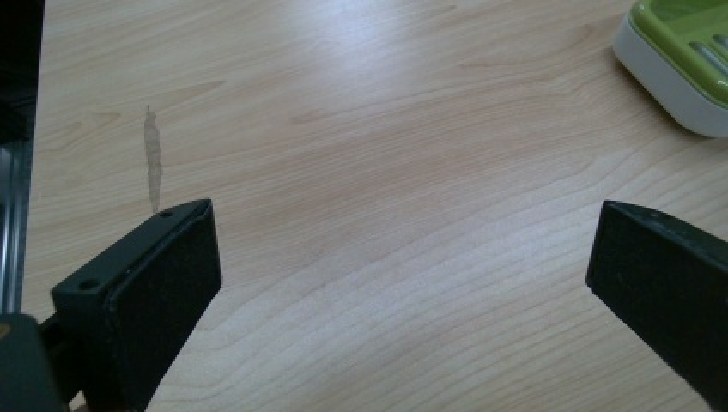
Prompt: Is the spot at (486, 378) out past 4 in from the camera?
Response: yep

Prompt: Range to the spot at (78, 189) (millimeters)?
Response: 195 mm or so.

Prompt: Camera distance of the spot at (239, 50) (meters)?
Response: I'd say 0.235 m.

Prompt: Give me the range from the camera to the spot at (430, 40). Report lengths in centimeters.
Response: I'd say 22.9 cm.

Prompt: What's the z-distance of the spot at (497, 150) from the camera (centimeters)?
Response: About 19.2 cm from the camera.

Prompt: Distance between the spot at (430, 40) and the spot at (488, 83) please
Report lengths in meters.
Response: Estimated: 0.047 m.

